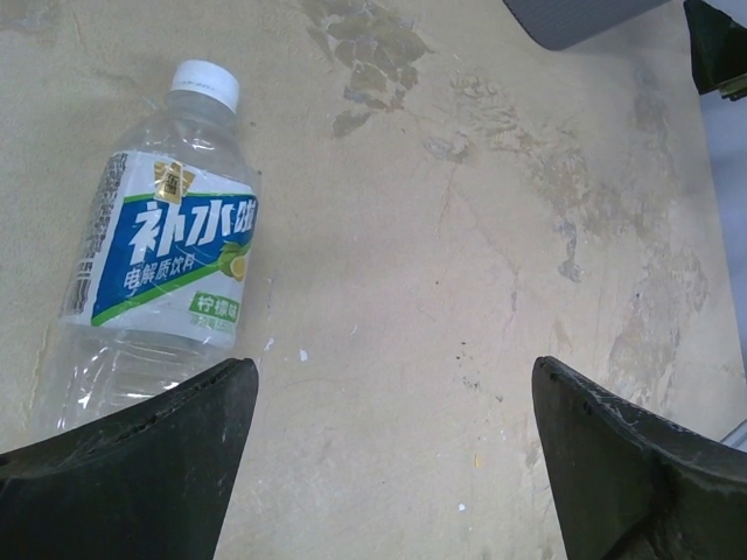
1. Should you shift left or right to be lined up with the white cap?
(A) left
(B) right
(A)
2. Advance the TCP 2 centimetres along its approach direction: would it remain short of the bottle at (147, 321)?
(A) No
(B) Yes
(B)
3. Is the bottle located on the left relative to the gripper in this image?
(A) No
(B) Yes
(B)
